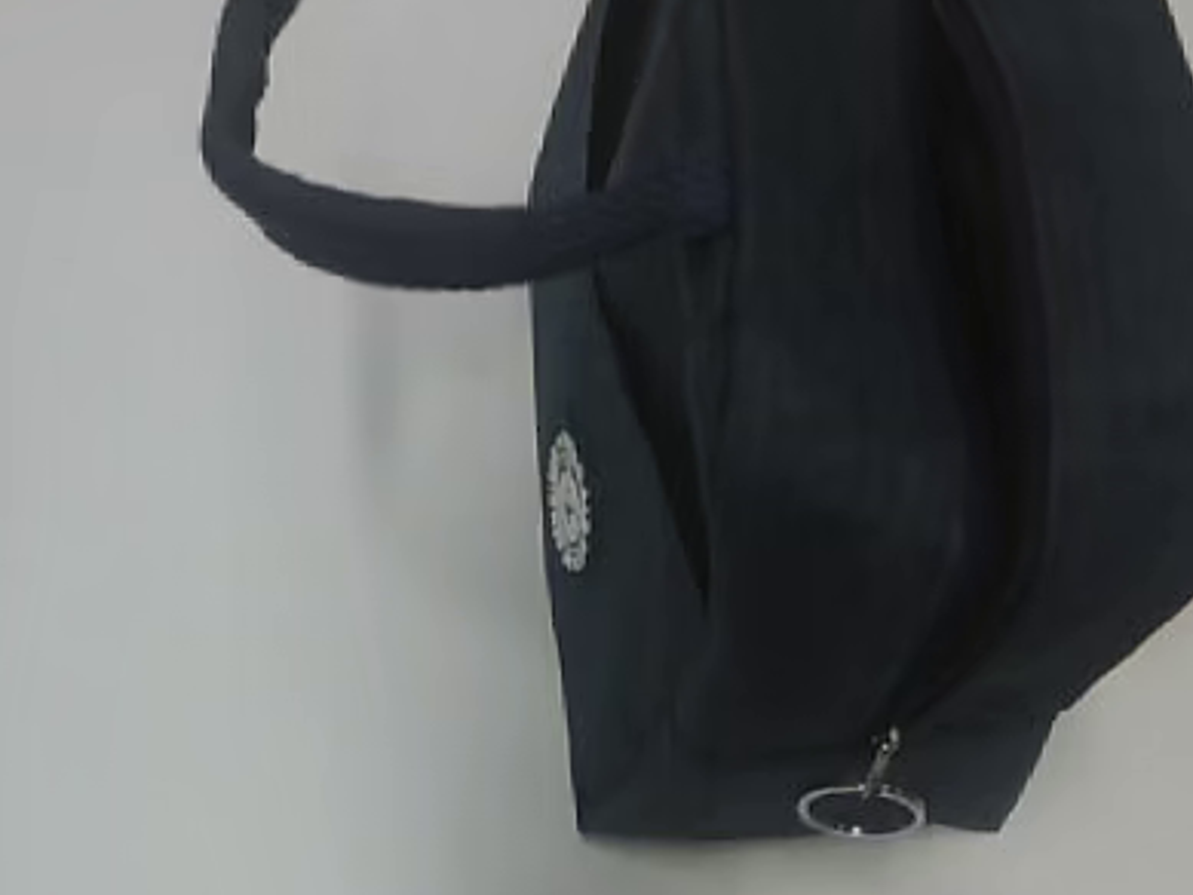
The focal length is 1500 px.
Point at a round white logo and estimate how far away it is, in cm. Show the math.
Position in the image: (568, 504)
Edge pixels: (561, 430), (575, 571)
Apparent size = √((575 − 561)² + (571 − 430)²) = 142 px
True size ≈ 3.6 cm
Depth = focal length × true size ÷ apparent size = 1500 × 3.6 ÷ 142 = 38.0 cm
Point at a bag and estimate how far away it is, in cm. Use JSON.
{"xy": [924, 387], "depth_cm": 28.3}
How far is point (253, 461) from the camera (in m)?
0.446
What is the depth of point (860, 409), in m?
0.275
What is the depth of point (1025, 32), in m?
0.283
